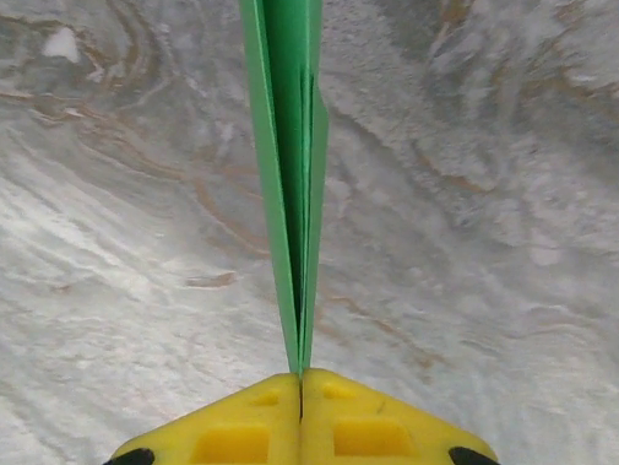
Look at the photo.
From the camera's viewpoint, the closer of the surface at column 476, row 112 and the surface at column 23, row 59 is the surface at column 476, row 112.
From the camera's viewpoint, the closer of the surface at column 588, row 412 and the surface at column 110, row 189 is the surface at column 588, row 412.
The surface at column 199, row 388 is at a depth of 22.7 centimetres.
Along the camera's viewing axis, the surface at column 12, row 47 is 24.9 centimetres out.
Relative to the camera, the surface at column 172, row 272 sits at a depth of 23.1 centimetres.
